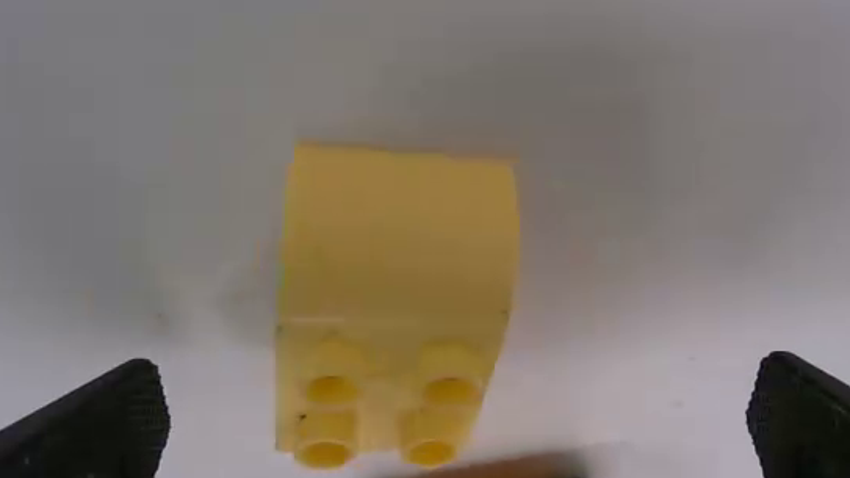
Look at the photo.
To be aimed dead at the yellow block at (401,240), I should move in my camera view up.
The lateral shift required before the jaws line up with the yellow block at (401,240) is 0.8 cm to the left.
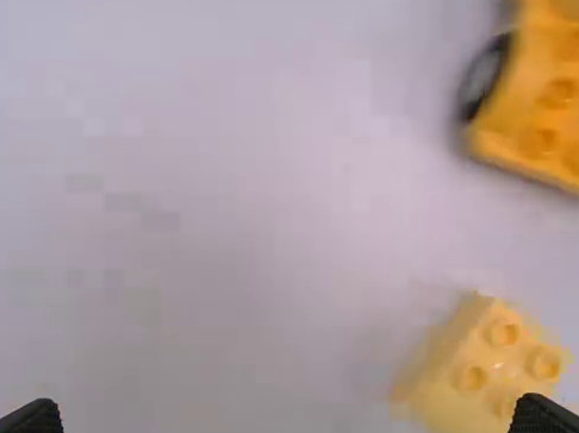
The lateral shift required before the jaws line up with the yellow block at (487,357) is 6.2 cm to the right.
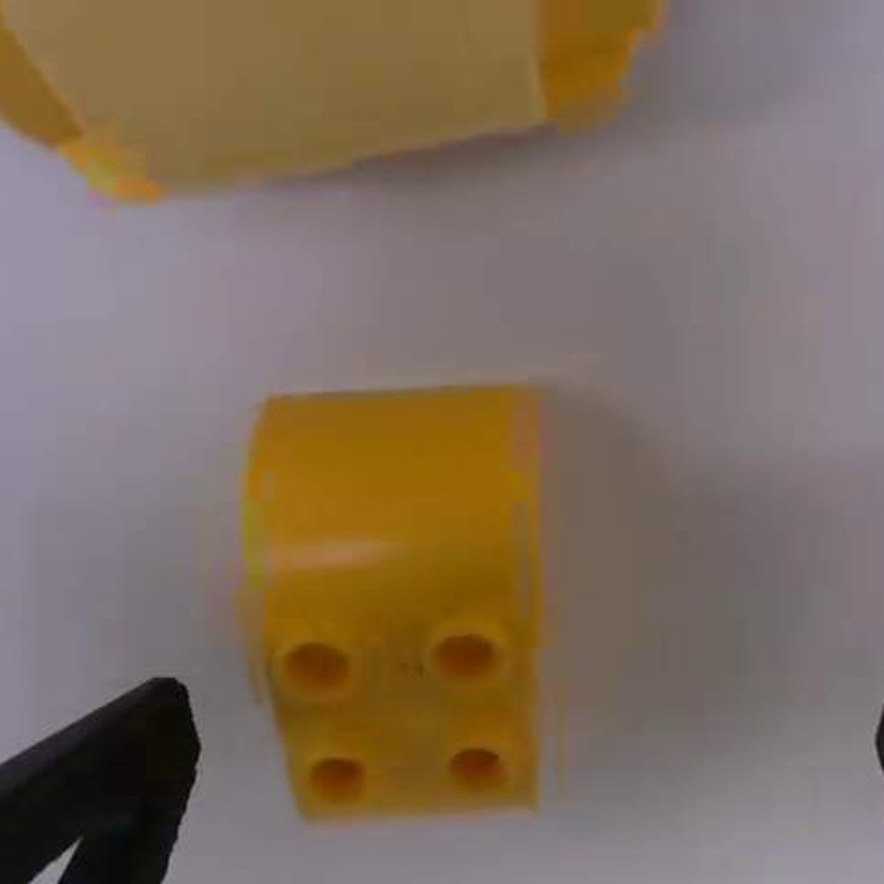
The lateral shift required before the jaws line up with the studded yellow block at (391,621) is 1.5 cm to the left.
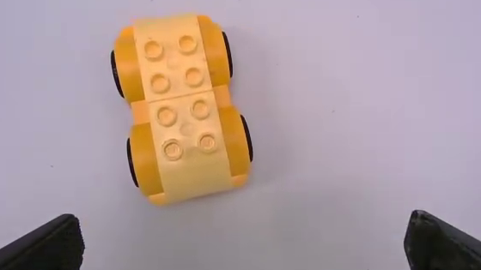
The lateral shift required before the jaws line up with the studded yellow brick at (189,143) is 2.4 cm to the left.
